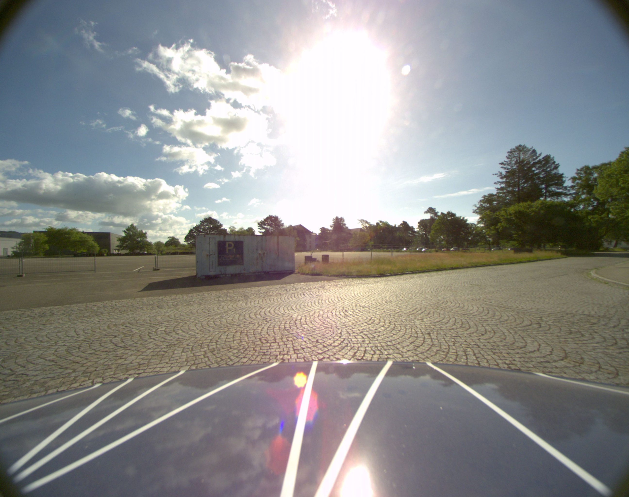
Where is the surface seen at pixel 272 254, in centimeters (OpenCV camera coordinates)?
(-284, 21, 1464)

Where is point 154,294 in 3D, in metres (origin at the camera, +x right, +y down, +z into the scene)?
(-6.63, 1.78, 9.06)

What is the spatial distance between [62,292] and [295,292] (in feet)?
33.0

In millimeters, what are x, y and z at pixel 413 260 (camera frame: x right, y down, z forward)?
(9255, 951, 20938)

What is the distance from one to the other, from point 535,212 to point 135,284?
62778 mm

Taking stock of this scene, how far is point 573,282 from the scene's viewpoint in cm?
1122

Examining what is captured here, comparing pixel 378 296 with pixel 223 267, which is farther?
pixel 223 267

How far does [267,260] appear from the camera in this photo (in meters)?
14.4

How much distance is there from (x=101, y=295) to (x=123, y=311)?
12.0 feet

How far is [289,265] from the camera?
1516 centimetres

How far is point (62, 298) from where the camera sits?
27.8 ft

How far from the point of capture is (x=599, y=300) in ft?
24.4

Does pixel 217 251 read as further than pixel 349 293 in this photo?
Yes

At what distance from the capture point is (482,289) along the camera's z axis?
9.37m

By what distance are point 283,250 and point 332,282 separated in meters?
4.59

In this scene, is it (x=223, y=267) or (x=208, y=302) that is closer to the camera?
(x=208, y=302)

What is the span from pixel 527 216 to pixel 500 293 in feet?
174

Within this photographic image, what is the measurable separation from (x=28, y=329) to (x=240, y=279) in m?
7.97

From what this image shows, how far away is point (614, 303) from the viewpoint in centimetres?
709

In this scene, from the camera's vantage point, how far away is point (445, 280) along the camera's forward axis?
12.1 metres

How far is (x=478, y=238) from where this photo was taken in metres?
56.0

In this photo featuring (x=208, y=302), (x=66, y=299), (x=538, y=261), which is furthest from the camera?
(x=538, y=261)

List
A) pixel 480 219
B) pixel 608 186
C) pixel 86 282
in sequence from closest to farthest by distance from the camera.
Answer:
pixel 86 282 < pixel 608 186 < pixel 480 219
